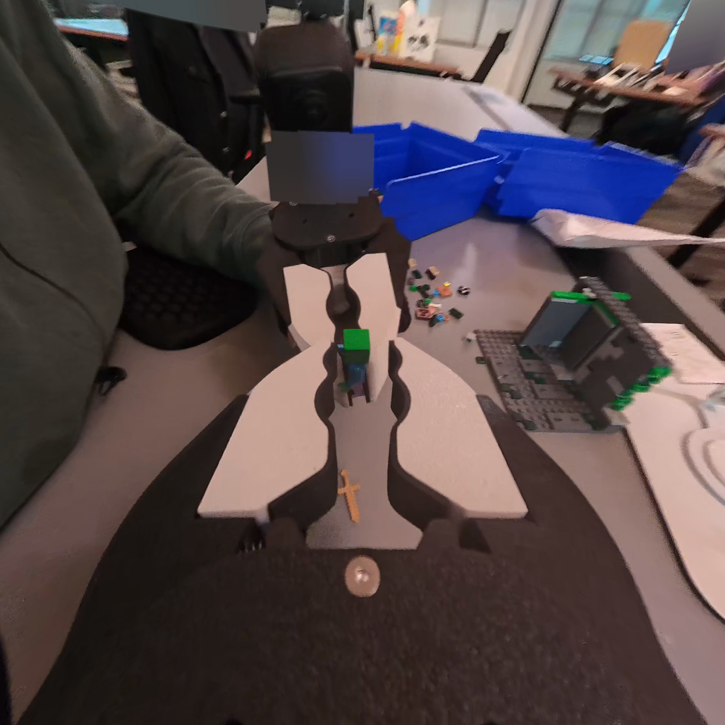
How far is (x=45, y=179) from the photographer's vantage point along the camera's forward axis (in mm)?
209

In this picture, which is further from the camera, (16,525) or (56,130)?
(56,130)

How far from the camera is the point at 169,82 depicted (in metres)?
0.950

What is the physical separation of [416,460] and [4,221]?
27.0 cm

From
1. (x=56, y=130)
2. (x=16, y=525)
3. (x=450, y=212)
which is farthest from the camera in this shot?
(x=450, y=212)

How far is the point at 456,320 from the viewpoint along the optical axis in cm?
35.9

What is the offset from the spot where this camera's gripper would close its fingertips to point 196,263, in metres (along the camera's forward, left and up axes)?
(0.185, 0.180, 0.099)

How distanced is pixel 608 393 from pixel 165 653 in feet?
1.081

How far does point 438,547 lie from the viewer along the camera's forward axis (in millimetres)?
56

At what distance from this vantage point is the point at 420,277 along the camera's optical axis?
0.409m

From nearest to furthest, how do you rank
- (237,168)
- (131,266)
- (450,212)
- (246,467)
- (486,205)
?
(246,467) < (131,266) < (450,212) < (486,205) < (237,168)

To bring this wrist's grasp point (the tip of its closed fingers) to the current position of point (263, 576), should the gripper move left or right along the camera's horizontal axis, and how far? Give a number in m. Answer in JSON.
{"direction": "left", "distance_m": 0.016}

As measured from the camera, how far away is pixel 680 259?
1.834 m

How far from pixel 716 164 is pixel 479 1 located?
4346 millimetres

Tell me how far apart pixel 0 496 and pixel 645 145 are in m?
4.096

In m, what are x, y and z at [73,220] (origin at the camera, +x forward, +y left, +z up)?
(0.226, 0.215, 0.105)

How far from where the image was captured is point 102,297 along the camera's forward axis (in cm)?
24.1

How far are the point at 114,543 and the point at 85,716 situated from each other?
0.026 metres

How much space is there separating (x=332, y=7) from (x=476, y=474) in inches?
152.31

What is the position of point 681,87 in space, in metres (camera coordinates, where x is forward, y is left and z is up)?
(2.337, -2.450, 2.116)

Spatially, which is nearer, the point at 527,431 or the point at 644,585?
the point at 644,585

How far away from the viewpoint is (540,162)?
476 mm

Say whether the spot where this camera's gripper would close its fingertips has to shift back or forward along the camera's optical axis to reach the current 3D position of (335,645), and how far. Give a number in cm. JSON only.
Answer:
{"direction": "back", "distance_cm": 10.2}

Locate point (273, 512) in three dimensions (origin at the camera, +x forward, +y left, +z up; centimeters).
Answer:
(6.4, 1.9, -3.2)

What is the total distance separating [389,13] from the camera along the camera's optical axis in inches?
84.32

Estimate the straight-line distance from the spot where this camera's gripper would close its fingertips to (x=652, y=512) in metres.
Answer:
0.264

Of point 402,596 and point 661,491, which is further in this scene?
point 661,491
